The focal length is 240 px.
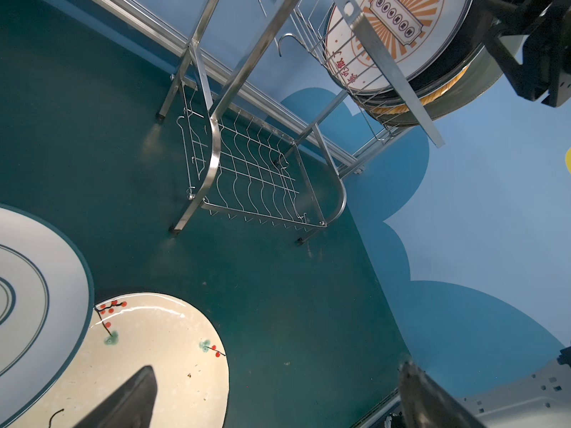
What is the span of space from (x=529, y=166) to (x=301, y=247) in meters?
0.63

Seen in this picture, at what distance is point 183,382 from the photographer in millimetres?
261

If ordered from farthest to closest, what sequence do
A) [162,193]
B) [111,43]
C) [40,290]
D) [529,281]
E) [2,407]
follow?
1. [529,281]
2. [111,43]
3. [162,193]
4. [40,290]
5. [2,407]

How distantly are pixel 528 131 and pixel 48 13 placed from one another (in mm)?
1046

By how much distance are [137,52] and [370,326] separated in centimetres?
77.6

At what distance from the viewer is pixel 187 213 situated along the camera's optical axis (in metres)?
0.33

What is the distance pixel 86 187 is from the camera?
303mm

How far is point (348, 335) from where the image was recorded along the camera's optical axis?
53.0cm

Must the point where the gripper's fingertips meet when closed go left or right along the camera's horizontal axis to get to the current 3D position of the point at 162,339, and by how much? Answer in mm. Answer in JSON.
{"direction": "left", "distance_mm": 142}

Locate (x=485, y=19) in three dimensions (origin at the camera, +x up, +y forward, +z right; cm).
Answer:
(19.6, 28.5, 21.6)

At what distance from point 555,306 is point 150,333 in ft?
2.80

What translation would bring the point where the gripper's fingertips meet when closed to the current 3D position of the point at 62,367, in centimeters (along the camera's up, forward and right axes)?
(-5.9, 9.2, -17.9)

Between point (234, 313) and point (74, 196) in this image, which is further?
point (234, 313)

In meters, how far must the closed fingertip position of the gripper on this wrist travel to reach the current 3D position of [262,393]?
0.30

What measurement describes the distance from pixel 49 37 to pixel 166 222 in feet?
1.03

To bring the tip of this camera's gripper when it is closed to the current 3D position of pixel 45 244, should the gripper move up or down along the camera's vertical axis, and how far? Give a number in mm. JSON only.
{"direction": "up", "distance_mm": 30}

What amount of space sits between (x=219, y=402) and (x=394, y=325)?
615 millimetres

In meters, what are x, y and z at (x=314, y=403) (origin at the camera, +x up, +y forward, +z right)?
(-0.296, 0.381, 0.049)

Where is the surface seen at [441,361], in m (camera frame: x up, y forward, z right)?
(-0.405, 0.684, 0.456)

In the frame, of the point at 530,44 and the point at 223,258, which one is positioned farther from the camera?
the point at 223,258

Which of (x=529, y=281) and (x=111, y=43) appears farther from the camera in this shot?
(x=529, y=281)

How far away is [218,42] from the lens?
0.53 metres

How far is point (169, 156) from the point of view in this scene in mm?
422

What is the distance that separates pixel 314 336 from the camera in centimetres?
45.5

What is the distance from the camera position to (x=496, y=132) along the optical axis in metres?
0.71

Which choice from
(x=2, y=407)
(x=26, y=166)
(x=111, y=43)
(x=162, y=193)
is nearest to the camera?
(x=2, y=407)

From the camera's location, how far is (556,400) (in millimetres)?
275
